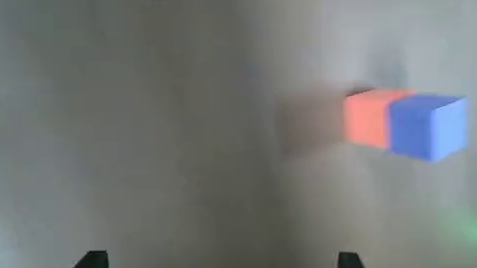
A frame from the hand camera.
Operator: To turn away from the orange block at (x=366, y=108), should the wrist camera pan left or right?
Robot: Left
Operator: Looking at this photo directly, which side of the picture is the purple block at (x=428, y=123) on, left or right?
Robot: Right
